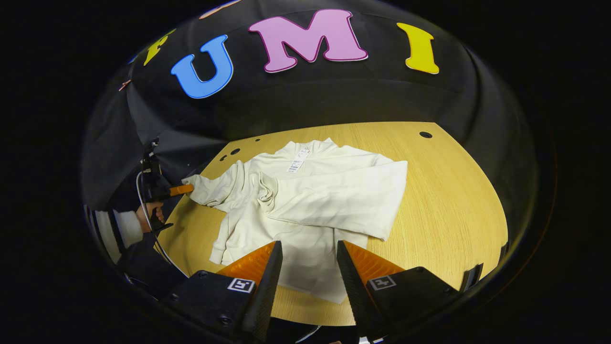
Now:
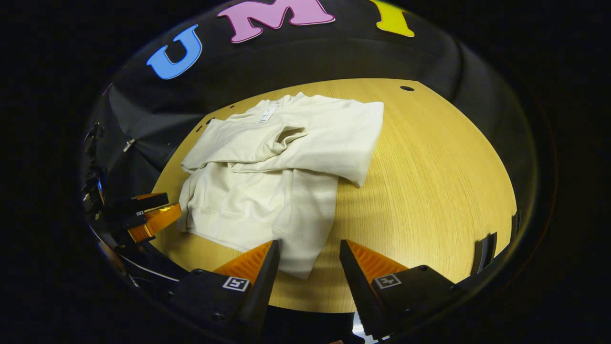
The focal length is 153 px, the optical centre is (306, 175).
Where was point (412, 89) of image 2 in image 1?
[430, 135]
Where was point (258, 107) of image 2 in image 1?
[287, 149]
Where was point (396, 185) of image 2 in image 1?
[411, 238]
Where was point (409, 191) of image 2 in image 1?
[419, 242]
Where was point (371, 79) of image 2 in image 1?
[391, 123]
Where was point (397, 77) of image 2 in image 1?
[416, 119]
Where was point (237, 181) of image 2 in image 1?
[278, 229]
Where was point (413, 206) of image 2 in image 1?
[421, 253]
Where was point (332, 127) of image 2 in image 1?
[364, 186]
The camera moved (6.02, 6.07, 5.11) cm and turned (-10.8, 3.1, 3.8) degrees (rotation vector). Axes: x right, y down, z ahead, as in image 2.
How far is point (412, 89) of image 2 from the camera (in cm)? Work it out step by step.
Same point in image 1: (430, 135)
Lens distortion: too large to triangulate
Depth ≈ 37.3 cm
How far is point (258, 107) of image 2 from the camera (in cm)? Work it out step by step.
Same point in image 1: (287, 149)
Lens distortion: too large to triangulate
Depth ≈ 47.2 cm
